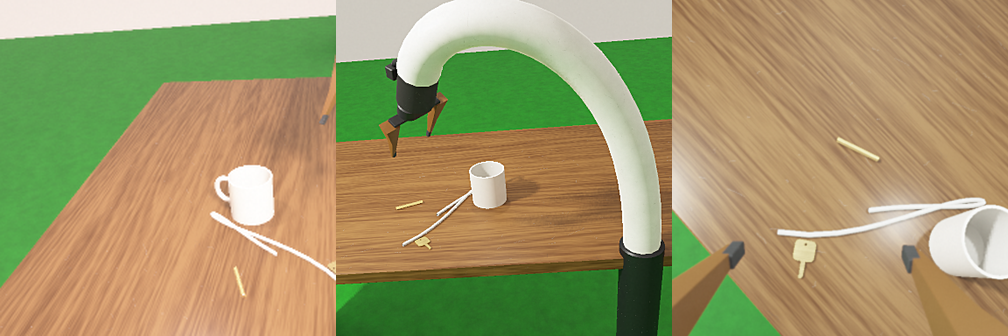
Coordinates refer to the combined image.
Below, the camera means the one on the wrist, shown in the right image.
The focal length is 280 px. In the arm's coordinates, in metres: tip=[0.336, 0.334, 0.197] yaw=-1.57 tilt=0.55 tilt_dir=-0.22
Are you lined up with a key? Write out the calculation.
Key: pixel (804, 253)
Where the gripper would land: (811, 260)
Gap right in the picture: about -0.010 m
Gap up in the picture: about 0.008 m
Picture right, in the arm's axes = (cos(yaw), sin(yaw)) = (cos(-1.57), sin(-1.57)) = (0.001, -1.000)
Picture up, in the arm's axes = (-sin(yaw), cos(yaw)) = (1.000, 0.001)
Move = gap right * picture right + gap up * picture up = -0.010 * (0.001, -1.000) + 0.008 * (1.000, 0.001) = (0.008, 0.010) m
Goal = tip + move = (0.336, 0.334) + (0.008, 0.010) = (0.344, 0.344) m
Length of the move = sqrt(0.008^2 + 0.010^2) = 0.013 m
Lined up (within 0.02 m)? 0.013 < 0.02, so yes
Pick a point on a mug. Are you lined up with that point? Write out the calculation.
Mug: pixel (984, 242)
Where the gripper would land: (811, 260)
Gap right in the picture: about 0.249 m
Gap up in the picture: about 0.032 m
Picture right, in the arm's axes = (cos(yaw), sin(yaw)) = (cos(-1.57), sin(-1.57)) = (0.001, -1.000)
Picture up, in the arm's axes = (-sin(yaw), cos(yaw)) = (1.000, 0.001)
Move = gap right * picture right + gap up * picture up = 0.249 * (0.001, -1.000) + 0.032 * (1.000, 0.001) = (0.032, -0.249) m
Goal = tip + move = (0.336, 0.334) + (0.032, -0.249) = (0.368, 0.085) m
Length of the move = sqrt(0.032^2 + (-0.249)^2) = 0.251 m
Lined up (within 0.02 m)? 0.251 >= 0.02, so no
